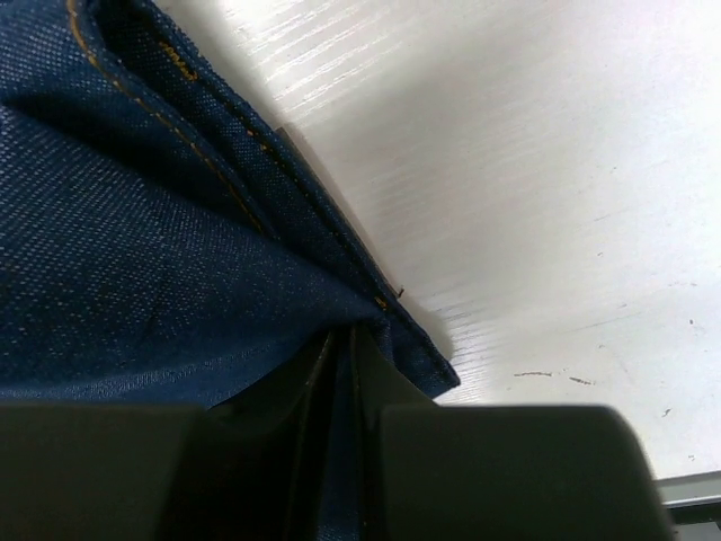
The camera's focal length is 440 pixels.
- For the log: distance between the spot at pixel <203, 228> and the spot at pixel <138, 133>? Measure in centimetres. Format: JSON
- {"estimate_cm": 2.6}
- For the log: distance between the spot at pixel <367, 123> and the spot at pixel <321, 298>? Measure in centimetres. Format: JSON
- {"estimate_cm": 4.9}
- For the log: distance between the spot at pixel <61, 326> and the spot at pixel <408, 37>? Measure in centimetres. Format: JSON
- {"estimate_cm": 9.6}
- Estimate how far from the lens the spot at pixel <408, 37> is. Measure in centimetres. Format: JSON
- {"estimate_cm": 9.2}
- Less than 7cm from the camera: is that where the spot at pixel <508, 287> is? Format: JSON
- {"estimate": false}
